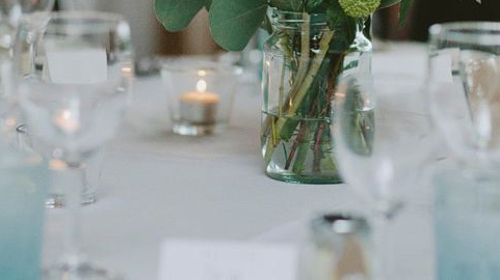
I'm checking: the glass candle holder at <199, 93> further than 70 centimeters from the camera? yes
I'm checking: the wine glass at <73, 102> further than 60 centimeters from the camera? yes
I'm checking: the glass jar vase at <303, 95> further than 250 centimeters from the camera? no
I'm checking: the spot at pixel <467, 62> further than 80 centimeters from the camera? yes
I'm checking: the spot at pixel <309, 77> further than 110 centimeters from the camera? yes
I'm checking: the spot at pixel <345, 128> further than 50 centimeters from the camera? yes
